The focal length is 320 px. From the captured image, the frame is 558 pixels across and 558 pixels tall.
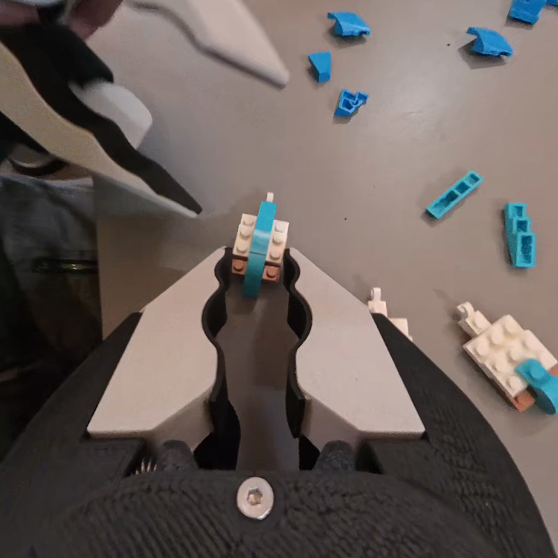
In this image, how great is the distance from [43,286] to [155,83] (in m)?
0.19

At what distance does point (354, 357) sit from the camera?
0.08 m

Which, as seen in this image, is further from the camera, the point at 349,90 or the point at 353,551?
the point at 349,90

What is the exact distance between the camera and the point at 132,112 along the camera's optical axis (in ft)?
0.49

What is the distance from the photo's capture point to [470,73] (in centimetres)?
19.3

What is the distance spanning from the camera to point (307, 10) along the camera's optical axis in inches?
8.28

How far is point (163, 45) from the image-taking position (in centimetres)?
20.4

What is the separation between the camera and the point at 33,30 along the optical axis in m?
0.12

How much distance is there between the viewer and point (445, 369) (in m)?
0.15

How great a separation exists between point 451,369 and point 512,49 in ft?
0.63

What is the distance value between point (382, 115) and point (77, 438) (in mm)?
204

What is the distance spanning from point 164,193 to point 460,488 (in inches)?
5.12

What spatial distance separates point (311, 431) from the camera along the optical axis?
73 millimetres

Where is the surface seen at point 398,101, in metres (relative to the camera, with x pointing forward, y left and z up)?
(0.188, -0.068, 0.103)

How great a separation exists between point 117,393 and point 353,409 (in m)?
0.05

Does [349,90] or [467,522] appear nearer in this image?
[467,522]

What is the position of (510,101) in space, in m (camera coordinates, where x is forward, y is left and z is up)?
(0.187, -0.129, 0.100)

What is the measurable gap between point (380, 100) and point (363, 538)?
20.6 centimetres

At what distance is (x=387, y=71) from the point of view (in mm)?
195

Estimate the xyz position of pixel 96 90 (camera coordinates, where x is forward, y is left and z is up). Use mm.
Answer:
(138, 84, 86)
